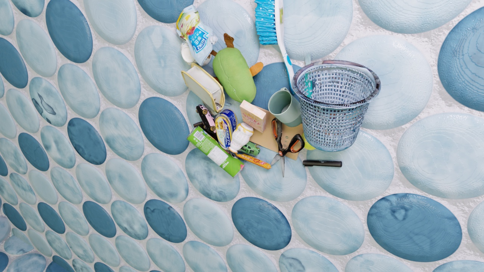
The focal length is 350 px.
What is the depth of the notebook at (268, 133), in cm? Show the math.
Edges: (251, 136), (298, 156)
Physical size across the view ~ 17.7 cm
Apparent size = sqrt((298 - 251)**2 + (156 - 136)**2) = 51 px
Distance from the camera = focal length * physical size / apparent size = 350 * 17.7 / 51 = 121.5 cm
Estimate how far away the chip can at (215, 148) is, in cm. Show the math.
Edges: (191, 131), (239, 171)
Physical size across the view ~ 23.6 cm
Apparent size = sqrt((239 - 191)**2 + (171 - 131)**2) = 62 px
Distance from the camera = focal length * physical size / apparent size = 350 * 23.6 / 62 = 133.2 cm
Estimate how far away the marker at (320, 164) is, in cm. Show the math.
Edges: (302, 162), (342, 164)
Physical size across the view ~ 13.3 cm
Apparent size = sqrt((342 - 302)**2 + (164 - 162)**2) = 40 px
Distance from the camera = focal length * physical size / apparent size = 350 * 13.3 / 40 = 116.4 cm
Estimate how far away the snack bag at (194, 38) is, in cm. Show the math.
Edges: (179, 14), (209, 61)
Physical size across the view ~ 17.7 cm
Apparent size = sqrt((209 - 179)**2 + (61 - 14)**2) = 56 px
Distance from the camera = focal length * physical size / apparent size = 350 * 17.7 / 56 = 110.6 cm
